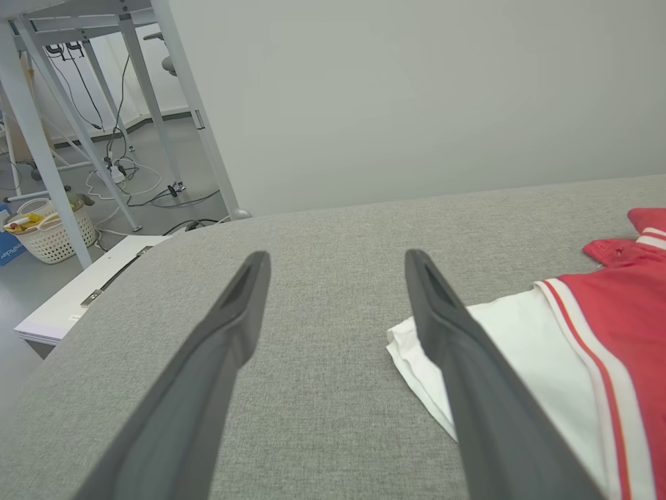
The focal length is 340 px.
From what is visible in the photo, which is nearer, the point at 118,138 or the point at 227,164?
the point at 227,164

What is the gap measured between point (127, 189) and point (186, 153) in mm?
485

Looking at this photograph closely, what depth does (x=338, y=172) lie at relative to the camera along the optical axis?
0.651 metres

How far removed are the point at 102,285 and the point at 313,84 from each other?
600mm

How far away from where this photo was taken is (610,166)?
58.9cm

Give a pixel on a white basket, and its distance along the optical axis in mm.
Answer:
(50, 232), 1098 mm

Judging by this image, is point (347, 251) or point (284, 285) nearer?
point (284, 285)

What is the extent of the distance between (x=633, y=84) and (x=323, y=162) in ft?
1.671

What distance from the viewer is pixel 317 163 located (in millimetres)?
643

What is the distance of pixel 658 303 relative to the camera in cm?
20.7

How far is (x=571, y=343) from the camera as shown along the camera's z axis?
0.205 meters

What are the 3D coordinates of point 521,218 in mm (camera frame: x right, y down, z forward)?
(186, -32, 337)

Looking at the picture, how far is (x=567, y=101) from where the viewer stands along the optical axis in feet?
1.751

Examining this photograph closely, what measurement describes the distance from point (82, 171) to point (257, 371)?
2.455 m

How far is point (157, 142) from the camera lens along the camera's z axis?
2.335 m

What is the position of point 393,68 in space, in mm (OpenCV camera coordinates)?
(97, -290, 530)

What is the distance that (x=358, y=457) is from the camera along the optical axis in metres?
0.185

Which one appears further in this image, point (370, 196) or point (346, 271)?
point (370, 196)
